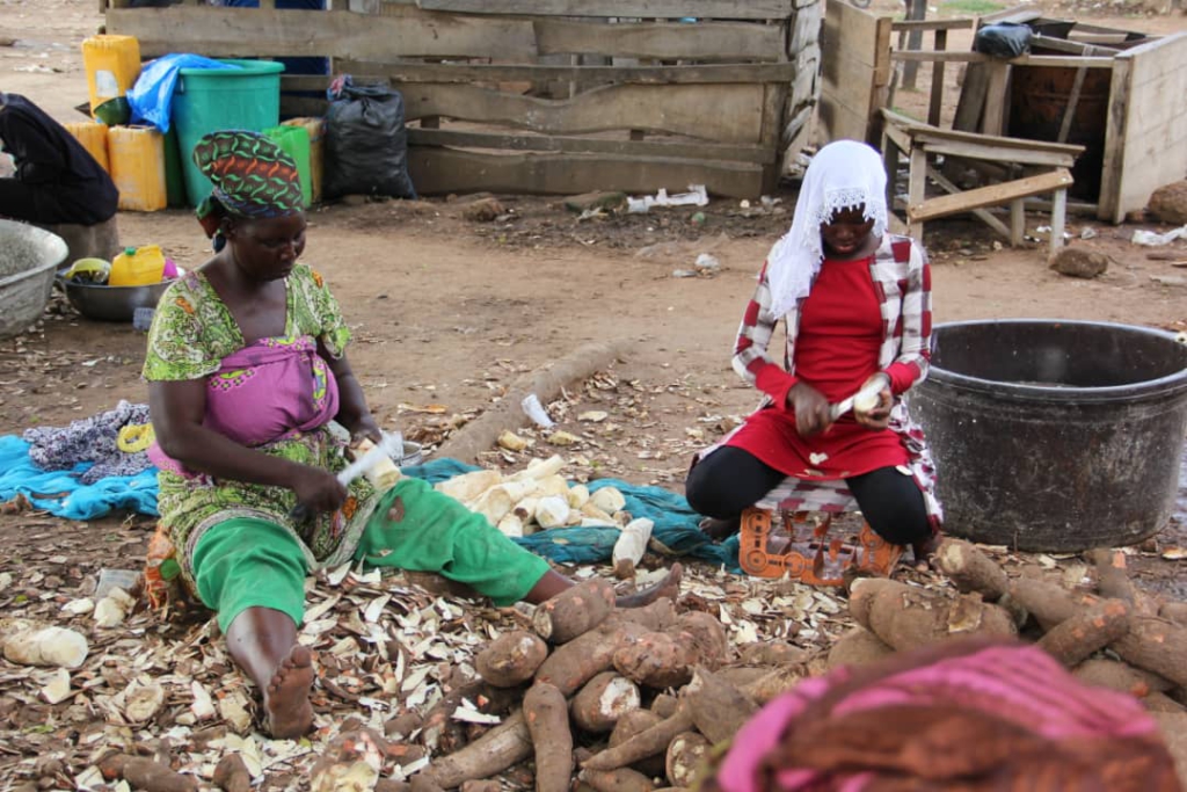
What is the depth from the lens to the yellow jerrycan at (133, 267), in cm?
652.3
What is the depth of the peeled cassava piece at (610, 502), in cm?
417.2
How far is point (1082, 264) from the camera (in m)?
7.51
